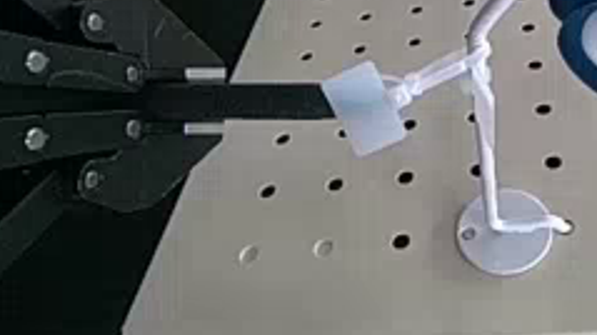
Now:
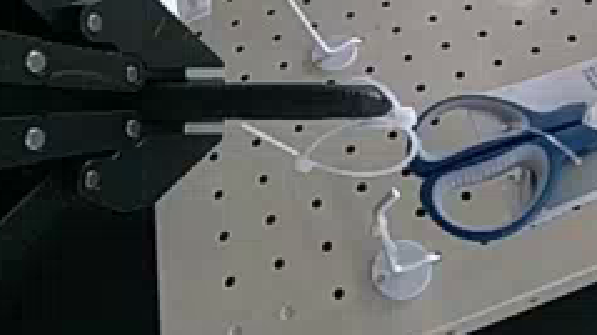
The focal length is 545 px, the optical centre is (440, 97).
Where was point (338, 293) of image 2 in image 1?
[400, 241]
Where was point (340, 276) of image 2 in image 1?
[411, 219]
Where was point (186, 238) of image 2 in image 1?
[240, 133]
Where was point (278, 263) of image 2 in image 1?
[334, 184]
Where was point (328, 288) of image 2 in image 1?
[388, 232]
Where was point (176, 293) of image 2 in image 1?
[202, 190]
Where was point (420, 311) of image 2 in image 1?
[521, 300]
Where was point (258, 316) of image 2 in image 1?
[285, 242]
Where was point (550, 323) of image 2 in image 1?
out of view
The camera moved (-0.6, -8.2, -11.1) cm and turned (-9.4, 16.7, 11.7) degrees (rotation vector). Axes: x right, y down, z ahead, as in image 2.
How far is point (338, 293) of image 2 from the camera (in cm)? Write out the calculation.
Same point in image 1: (400, 241)
Lens distortion: small
Without the rotation = (400, 241) rotated by (9.4, -16.7, -11.7) degrees = (259, 176)
Shift in y = 176 - 293 = -117 px
Pixels from centre = 176 - 97 = 79 px
Depth = (focal length * move down - pixels from centre * move ahead) / shift = (545 * (-8.2) - 79 * (-11.1)) / (-117) = (-4469 - (-876.9)) / (-117) = -3592.1 / (-117) = 30.7 cm
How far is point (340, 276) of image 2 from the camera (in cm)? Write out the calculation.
Same point in image 1: (411, 219)
Lens distortion: small
Without the rotation = (411, 219) rotated by (9.4, -16.7, -11.7) degrees = (266, 152)
Shift in y = 152 - 276 = -124 px
Pixels from centre = 152 - 97 = 55 px
Depth = (focal length * move down - pixels from centre * move ahead) / shift = (545 * (-8.2) - 55 * (-11.1)) / (-124) = (-4469 - (-610.5)) / (-124) = -3858.5 / (-124) = 31.1 cm
